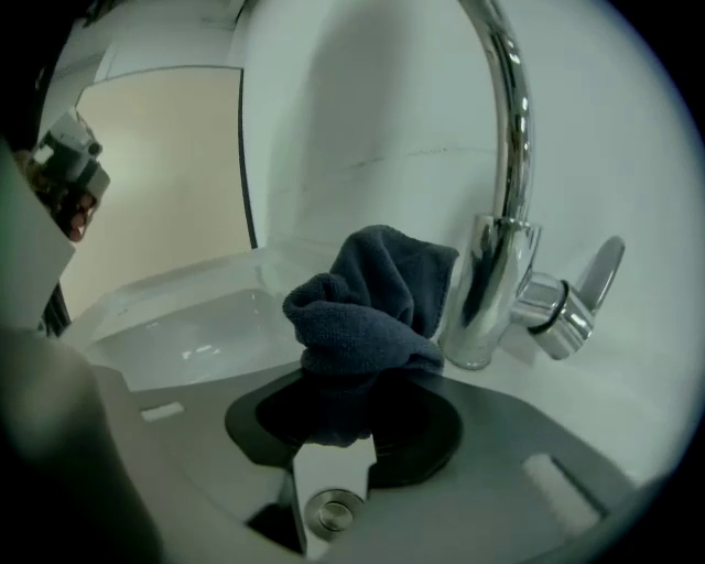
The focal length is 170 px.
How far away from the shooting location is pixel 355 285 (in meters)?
0.10

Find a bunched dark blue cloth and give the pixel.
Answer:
[369,308]

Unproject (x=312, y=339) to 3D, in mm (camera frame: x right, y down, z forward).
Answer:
(-17, 29, 77)

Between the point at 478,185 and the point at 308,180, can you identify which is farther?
the point at 308,180

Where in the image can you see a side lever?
(595,280)

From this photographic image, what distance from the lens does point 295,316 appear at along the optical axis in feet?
0.27

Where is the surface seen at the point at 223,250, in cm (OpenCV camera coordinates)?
(-51.4, -11.9, 59.0)

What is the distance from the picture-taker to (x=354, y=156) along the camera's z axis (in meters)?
0.22

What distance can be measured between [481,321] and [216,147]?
38.36 inches

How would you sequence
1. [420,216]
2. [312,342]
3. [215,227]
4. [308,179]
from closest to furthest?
1. [312,342]
2. [420,216]
3. [308,179]
4. [215,227]

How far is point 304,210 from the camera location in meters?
0.34

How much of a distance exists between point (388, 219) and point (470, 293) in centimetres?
14.2

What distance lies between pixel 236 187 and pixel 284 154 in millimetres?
396

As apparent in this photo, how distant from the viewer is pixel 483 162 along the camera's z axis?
0.11 metres

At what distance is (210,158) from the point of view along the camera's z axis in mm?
486

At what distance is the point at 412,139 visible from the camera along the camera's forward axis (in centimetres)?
15.4

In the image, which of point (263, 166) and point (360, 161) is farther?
point (263, 166)

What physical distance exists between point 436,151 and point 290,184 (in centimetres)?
33.8

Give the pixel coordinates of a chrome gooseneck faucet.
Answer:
(506,165)

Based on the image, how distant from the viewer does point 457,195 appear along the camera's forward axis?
14.1cm
